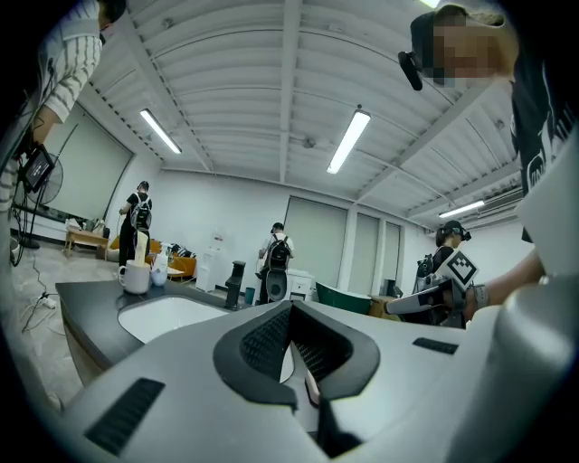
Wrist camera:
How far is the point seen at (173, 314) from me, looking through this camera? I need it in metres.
0.31
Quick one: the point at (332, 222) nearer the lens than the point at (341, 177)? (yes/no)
no
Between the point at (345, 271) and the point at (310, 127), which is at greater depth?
point at (345, 271)
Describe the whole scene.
A wide fisheye view looks past a light-colored gripper with black jaws toward a dark-topped table holding a mug. Several people, some wearing backpacks and headgear, stand around a white-walled room. Long lights hang from a white beamed ceiling, and a fan stands on the left.
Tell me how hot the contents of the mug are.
Can't tell from a photo.
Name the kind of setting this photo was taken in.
An indoor workspace with white walls.
